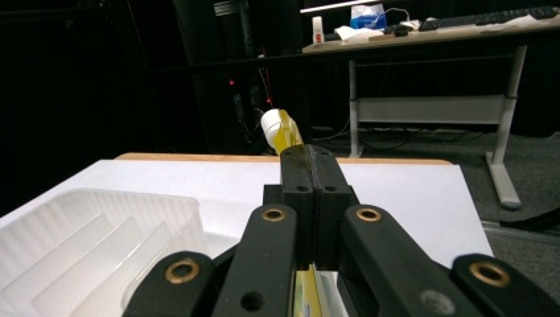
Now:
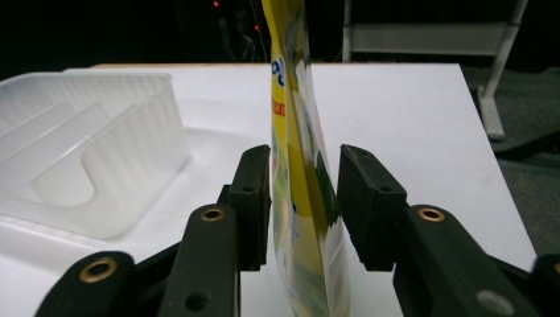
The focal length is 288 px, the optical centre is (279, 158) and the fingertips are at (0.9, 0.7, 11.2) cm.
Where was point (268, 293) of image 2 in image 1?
out of view
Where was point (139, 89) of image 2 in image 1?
[169, 210]
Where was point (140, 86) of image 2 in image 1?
[170, 207]
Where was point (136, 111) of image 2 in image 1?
[166, 232]
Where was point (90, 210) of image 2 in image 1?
out of view
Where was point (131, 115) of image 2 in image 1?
[162, 236]
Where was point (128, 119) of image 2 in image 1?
[160, 240]
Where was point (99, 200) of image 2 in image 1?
out of view
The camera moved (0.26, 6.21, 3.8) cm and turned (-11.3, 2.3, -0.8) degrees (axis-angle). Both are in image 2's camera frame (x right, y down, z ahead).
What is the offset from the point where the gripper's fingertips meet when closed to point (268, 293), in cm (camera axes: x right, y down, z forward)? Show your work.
Match in image 1: out of view, so can't triangulate
Estimated depth ≈ 19.1 cm
Right of the camera = (x - centre x) × depth / focal length = (268 - 279) × 19.1 / 288 = -0.7 cm
Down from the camera = (y - centre y) × depth / focal length = (293 - 158) × 19.1 / 288 = 9.0 cm
Offset = (right, down, depth) - fingertips = (-0.7, 9.0, 19.1) - (0.9, 0.7, 11.2) = (-1.6, 8.3, 7.9) cm
Between the fingers? no
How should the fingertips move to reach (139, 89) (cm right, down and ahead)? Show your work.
Match in image 1: (169, 210)
Lens distortion: small
With the camera's turn undone = (169, 210) rotated by (11.3, -2.3, 0.8) degrees = (157, 151)
Parallax in y = 151 - 89 = 62 px
Pixels from centre = 151 - 158 = -7 px
Depth = (focal length × move down - pixels from centre × move ahead) / parallax = (288 × 6.21 - (-7) × 3.8) / 62 = (1788.48 - (-26.6)) / 62 = 1815.08 / 62 = 29.3 cm
Right of the camera = (x - centre x) × depth / focal length = (139 - 279) × 29.3 / 288 = -14.2 cm
Down from the camera = (y - centre y) × depth / focal length = (89 - 158) × 29.3 / 288 = -7.0 cm
Offset = (right, down, depth) - fingertips = (-14.2, -7.0, 29.3) - (0.9, 0.7, 11.2) = (-15.1, -7.7, 18.1) cm
Between the fingers? no
